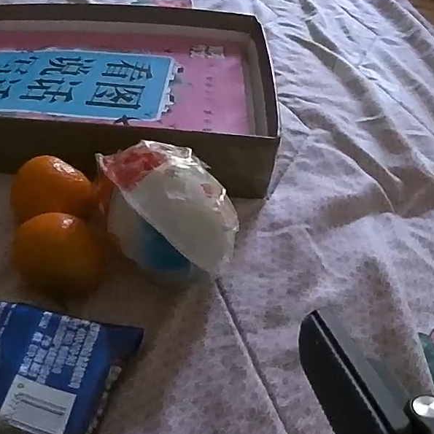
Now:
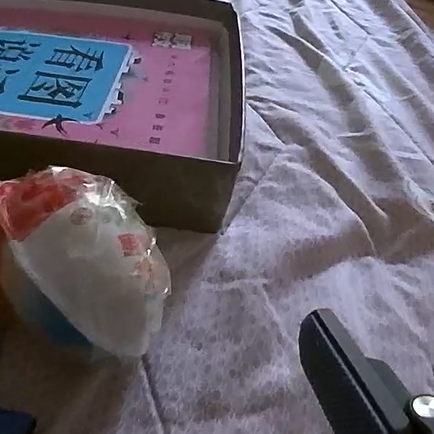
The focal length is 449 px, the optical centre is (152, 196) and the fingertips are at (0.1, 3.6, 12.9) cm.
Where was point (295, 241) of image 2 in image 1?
[327, 198]
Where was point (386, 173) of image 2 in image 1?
[398, 147]
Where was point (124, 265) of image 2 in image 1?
[208, 204]
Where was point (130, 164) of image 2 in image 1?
[194, 143]
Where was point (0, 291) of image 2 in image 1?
[108, 236]
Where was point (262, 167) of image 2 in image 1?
[295, 147]
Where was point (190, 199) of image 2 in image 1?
[241, 170]
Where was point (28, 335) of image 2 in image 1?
[134, 268]
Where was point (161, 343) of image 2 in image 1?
[232, 275]
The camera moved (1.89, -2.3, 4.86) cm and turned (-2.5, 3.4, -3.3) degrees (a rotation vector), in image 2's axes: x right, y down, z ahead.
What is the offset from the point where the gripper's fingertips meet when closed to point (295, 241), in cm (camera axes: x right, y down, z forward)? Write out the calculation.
Same point in image 1: (327, 198)
Lens distortion: noticeable, but triangulation still works here
Without the rotation = (327, 198) rotated by (2.5, -3.4, 3.3) degrees = (297, 188)
Shift in y = 188 − 241 = -53 px
Pixels from centre = 188 − 196 = -8 px
Depth = (focal length × move down − pixels from centre × move ahead) ÷ shift = (449 × (-2.3) − (-8) × 4.86) ÷ (-53) = (-1032.7 − (-38.88)) ÷ (-53) = -993.82 ÷ (-53) = 18.8 cm
Right of the camera ≈ 6.2 cm
Down from the camera ≈ 2.0 cm
Offset = (right, down, depth) − fingertips = (6.2, 2.0, 18.8) − (0.1, 3.6, 12.9) = (6.1, -1.6, 5.9) cm
Between the fingers? no
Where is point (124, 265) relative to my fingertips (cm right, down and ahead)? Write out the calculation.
Same point in image 1: (208, 204)
Lens distortion: small
Without the rotation = (208, 204) rotated by (2.5, -3.4, 3.3) degrees = (181, 187)
Shift in y = 187 − 265 = -78 px
Pixels from centre = 187 − 196 = -9 px
Depth = (focal length × move down − pixels from centre × move ahead) ÷ shift = (449 × (-2.3) − (-9) × 4.86) ÷ (-78) = (-1032.7 − (-43.74)) ÷ (-78) = -988.96 ÷ (-78) = 12.7 cm
Right of the camera = (x − centre x) × depth ÷ focal length = (124 − 152) × 12.7 ÷ 449 = -0.8 cm
Down from the camera = (y − centre y) × depth ÷ focal length = (265 − 196) × 12.7 ÷ 449 = 2.0 cm
Offset = (right, down, depth) − fingertips = (-0.8, 2.0, 12.7) − (0.1, 3.6, 12.9) = (-0.9, -1.6, -0.2) cm
Between the fingers? maybe
